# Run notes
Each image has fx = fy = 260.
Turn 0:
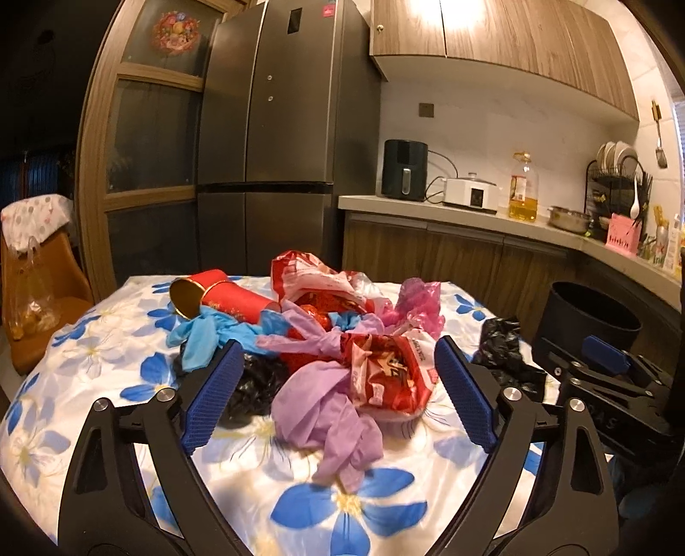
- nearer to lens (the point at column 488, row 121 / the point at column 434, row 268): The point at column 434, row 268.
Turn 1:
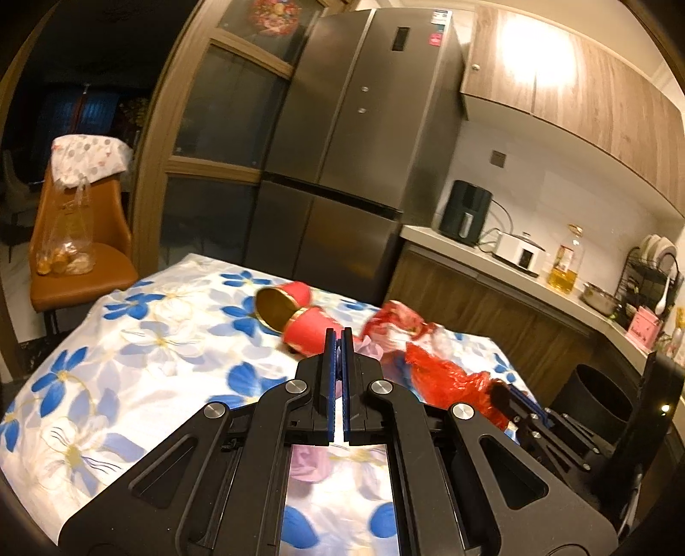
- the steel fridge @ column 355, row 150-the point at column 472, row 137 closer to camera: The steel fridge @ column 355, row 150.
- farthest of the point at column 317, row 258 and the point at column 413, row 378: The point at column 317, row 258.
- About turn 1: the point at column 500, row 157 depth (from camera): 119 cm.
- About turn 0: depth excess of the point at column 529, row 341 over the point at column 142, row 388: 66 cm.
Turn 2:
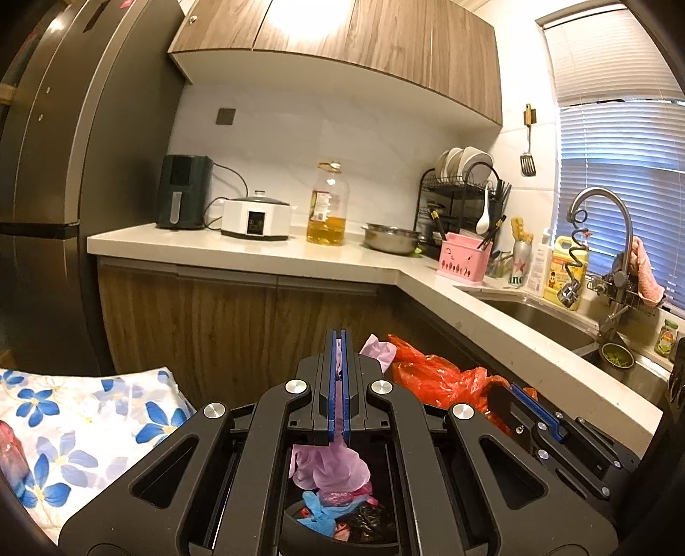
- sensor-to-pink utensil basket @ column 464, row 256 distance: 71 cm.
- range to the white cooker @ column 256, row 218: 86 cm.
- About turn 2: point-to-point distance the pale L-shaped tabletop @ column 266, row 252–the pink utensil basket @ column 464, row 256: 57 cm.
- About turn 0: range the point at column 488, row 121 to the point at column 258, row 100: 119 cm.
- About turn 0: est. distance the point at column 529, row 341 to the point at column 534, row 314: 13 cm.
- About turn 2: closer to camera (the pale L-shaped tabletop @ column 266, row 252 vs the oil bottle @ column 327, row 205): The pale L-shaped tabletop.
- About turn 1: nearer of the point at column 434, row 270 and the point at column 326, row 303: The point at column 326, row 303.
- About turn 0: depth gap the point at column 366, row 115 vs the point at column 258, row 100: 26 cm.
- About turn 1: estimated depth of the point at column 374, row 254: 95 cm.
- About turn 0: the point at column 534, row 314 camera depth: 81 cm.
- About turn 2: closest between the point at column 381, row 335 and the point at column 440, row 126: The point at column 381, row 335.
